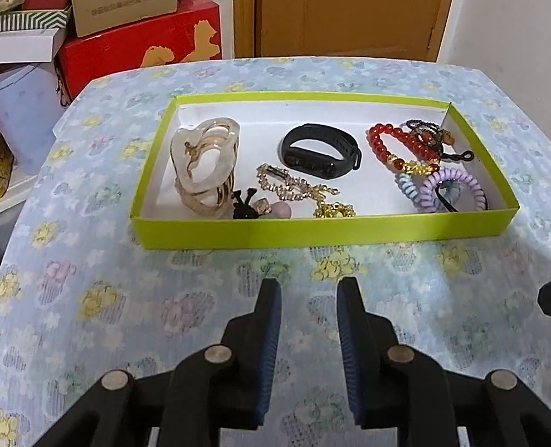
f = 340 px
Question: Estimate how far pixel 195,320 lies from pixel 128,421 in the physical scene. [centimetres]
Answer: Straight line: 13.5 centimetres.

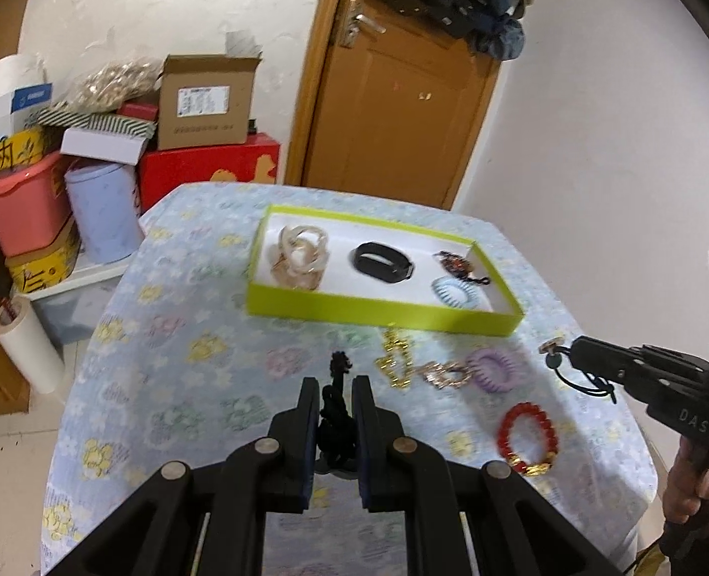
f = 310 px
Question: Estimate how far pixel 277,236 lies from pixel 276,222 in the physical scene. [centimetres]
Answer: Straight line: 1.8 centimetres.

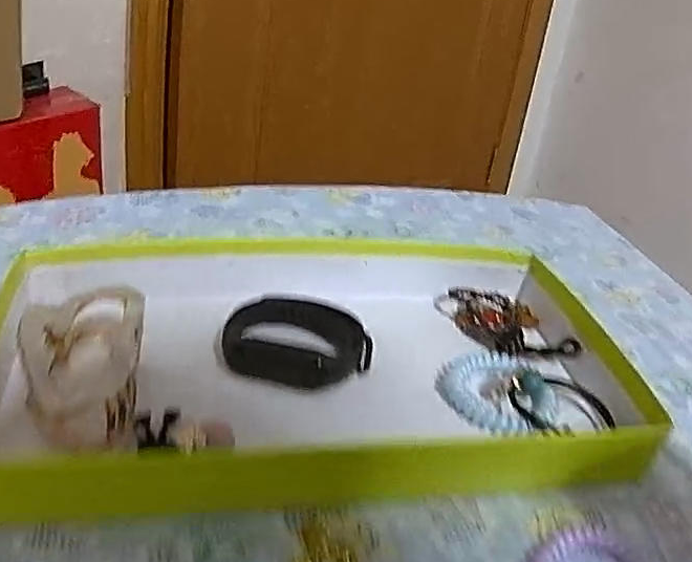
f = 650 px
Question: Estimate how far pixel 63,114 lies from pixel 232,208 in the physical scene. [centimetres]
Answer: Straight line: 44.7 centimetres.

